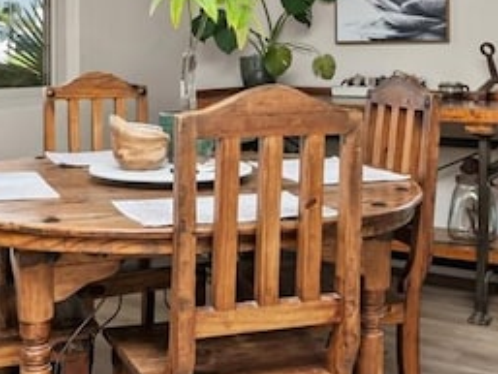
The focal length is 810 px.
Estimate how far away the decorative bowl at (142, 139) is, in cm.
227.5
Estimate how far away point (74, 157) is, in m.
2.611
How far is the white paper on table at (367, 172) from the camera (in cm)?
233.4
